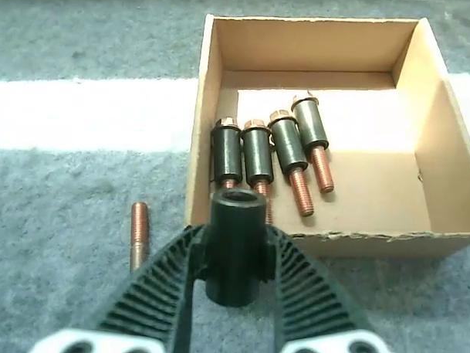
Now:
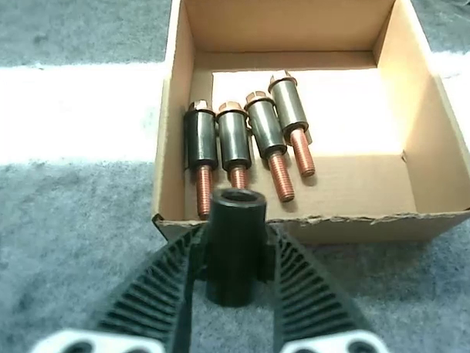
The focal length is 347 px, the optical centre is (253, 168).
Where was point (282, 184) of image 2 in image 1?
[302, 199]
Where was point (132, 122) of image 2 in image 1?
[162, 136]
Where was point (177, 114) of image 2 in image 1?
[205, 130]
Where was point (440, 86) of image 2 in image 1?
[457, 112]
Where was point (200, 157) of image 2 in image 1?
[225, 171]
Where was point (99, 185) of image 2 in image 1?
[131, 195]
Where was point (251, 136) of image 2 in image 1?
[274, 152]
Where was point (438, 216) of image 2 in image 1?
[453, 236]
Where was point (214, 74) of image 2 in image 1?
[240, 91]
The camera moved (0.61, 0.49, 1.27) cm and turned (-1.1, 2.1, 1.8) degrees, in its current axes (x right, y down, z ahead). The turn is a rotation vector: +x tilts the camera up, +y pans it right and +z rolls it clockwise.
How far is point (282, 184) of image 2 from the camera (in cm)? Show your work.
Match in image 1: (302, 199)
Lens distortion: small
Without the rotation = (302, 199) rotated by (1.1, -2.1, -1.8) degrees = (290, 191)
Disparity in x = 290 − 282 = 8 px, too small to triangulate
Depth ≈ 20.5 cm
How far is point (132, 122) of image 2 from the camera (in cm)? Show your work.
Match in image 1: (162, 136)
Lens distortion: small
Without the rotation = (162, 136) rotated by (1.1, -2.1, -1.8) degrees = (147, 132)
Disparity in x = 147 − 132 = 15 px
Pixels from centre = 147 − 253 = -106 px
Depth = (focal length × move right − pixels from centre × move ahead) ÷ disparity = (347 × 0.61 − (-106) × 1.27) ÷ 15 = (211.67 − (-134.62)) ÷ 15 = 346.29 ÷ 15 = 23.1 cm
